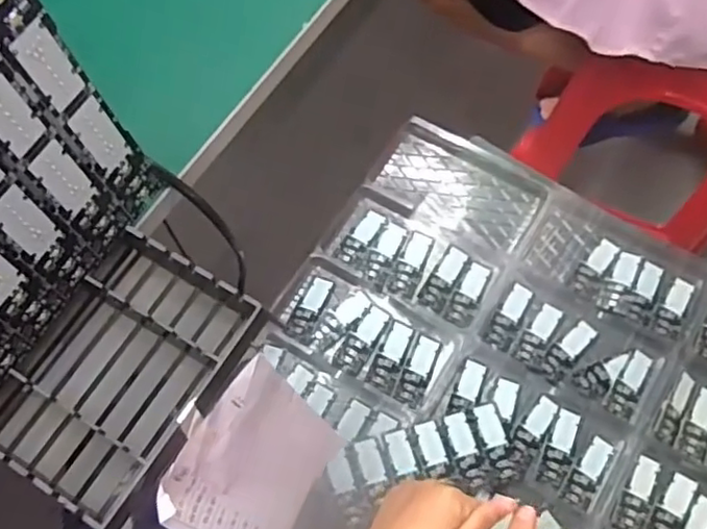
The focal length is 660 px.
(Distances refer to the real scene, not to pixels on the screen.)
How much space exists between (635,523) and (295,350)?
1.125 feet

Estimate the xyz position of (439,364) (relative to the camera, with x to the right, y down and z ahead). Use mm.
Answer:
(81, 100, 643)

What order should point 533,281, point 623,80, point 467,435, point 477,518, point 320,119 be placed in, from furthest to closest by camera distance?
point 320,119 > point 623,80 > point 533,281 > point 467,435 > point 477,518

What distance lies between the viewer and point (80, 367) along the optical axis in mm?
354

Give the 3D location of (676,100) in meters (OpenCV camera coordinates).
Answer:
(0.418, -0.208, 0.945)

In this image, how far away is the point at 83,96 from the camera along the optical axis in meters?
0.317

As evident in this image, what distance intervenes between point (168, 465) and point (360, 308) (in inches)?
14.22

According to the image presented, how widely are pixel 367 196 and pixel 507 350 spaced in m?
0.215

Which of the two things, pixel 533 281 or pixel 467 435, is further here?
pixel 533 281

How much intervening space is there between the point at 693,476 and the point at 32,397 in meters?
0.564

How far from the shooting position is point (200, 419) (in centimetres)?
32.9

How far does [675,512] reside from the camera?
0.594 m

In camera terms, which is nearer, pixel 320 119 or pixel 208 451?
pixel 208 451

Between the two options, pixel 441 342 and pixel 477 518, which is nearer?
pixel 477 518

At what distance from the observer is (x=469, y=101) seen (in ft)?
4.532

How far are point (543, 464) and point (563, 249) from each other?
22.6cm

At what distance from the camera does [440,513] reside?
42.9 cm

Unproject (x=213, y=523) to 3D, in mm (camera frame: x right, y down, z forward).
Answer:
(-82, 151, 364)

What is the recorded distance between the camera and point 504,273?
688 millimetres

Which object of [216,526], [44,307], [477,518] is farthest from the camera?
[477,518]

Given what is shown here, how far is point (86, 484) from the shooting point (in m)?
0.327

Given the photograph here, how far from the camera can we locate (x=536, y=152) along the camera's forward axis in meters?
1.115

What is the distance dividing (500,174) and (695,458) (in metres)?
0.336
